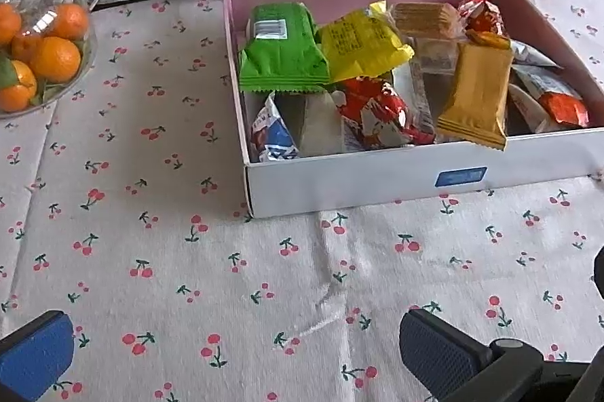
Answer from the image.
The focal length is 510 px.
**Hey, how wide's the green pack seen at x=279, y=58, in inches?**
1.8 in

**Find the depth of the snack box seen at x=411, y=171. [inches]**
The snack box seen at x=411, y=171 sits about 10.4 in away.

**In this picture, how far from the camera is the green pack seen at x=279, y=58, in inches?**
Depth: 11.9 in.

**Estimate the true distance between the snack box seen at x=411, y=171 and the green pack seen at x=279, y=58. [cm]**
Estimated: 10.7 cm.

